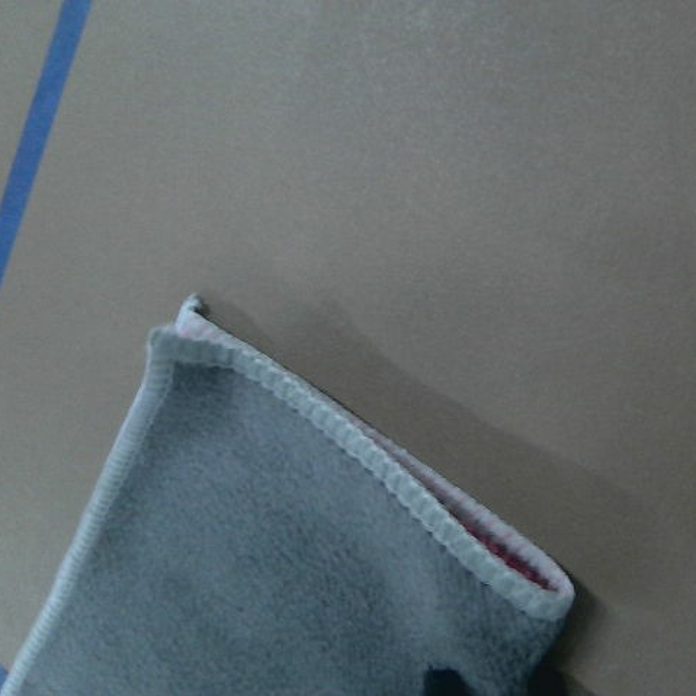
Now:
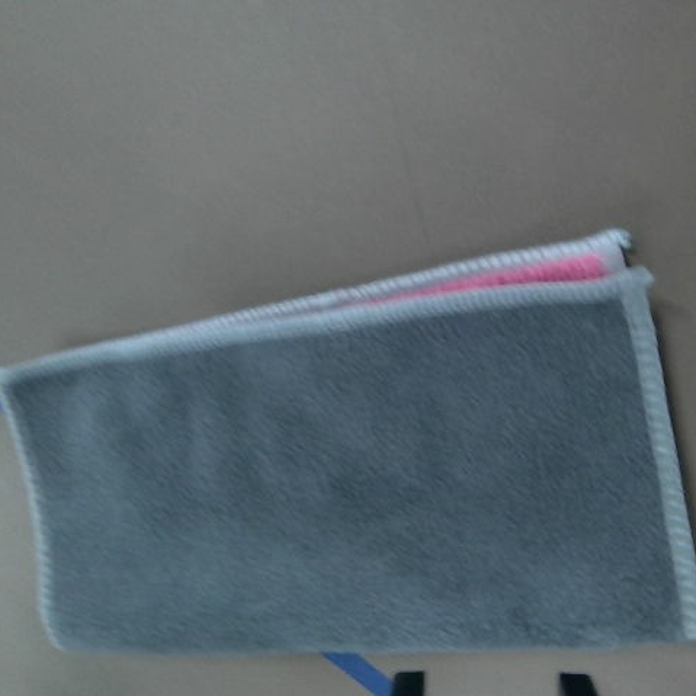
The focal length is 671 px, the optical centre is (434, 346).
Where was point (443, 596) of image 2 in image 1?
out of view
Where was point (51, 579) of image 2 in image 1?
out of view
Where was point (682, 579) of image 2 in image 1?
out of view
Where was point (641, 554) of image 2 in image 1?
out of view
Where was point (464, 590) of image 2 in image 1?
out of view
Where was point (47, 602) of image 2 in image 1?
out of view
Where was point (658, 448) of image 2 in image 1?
out of view
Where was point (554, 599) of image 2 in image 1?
out of view
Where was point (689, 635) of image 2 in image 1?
out of view
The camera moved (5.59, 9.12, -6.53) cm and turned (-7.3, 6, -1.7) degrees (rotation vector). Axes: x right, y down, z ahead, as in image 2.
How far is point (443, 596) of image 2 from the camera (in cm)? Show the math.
Same point in image 1: out of view, so can't triangulate
Depth ≈ 22.3 cm
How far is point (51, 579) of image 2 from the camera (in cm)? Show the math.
Same point in image 1: out of view, so can't triangulate
Depth ≈ 27.6 cm
